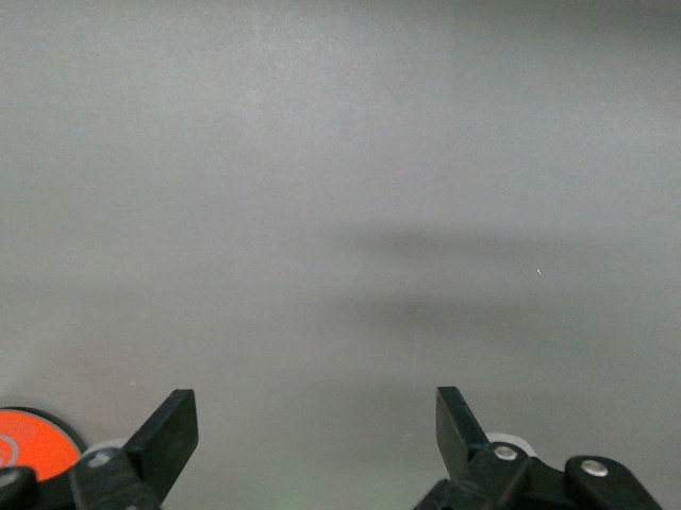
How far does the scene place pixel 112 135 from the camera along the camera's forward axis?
0.472 metres

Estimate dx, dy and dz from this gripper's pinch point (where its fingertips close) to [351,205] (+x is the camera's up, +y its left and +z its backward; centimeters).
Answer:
(12.6, -2.0, -32.2)

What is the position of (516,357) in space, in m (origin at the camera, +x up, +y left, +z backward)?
(-0.128, -0.225, -0.535)

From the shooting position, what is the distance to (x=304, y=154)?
18.58 inches

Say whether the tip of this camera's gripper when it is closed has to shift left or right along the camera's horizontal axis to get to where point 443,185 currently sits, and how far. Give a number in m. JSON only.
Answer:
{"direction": "right", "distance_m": 0.125}

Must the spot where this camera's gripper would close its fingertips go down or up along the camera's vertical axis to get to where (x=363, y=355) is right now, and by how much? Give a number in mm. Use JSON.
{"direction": "down", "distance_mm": 63}

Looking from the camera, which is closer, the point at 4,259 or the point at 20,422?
the point at 4,259

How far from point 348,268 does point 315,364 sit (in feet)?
0.463

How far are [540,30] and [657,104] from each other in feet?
0.508

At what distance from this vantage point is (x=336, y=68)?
1.463ft

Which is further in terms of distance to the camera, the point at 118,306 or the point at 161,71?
the point at 118,306

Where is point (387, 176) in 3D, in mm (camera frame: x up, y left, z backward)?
(96, -51, -477)

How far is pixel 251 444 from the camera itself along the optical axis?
1.915 feet

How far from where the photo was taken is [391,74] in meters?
0.446

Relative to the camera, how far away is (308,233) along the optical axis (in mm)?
497

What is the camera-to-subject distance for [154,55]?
447 mm

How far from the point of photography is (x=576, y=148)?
1.515 ft

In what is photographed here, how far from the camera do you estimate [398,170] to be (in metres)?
0.474

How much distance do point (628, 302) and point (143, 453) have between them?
57.0 cm

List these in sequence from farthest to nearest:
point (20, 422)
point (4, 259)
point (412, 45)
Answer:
point (20, 422), point (4, 259), point (412, 45)

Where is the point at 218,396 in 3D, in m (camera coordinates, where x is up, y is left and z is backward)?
(-0.189, 0.172, -0.564)

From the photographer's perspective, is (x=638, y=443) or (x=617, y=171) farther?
(x=638, y=443)

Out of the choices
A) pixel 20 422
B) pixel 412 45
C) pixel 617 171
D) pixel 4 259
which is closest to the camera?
pixel 412 45

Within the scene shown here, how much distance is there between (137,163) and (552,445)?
0.657 metres

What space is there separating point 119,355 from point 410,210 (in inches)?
16.84

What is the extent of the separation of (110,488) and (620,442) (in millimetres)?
675

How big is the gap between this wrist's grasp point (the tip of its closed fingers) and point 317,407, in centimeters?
42.4
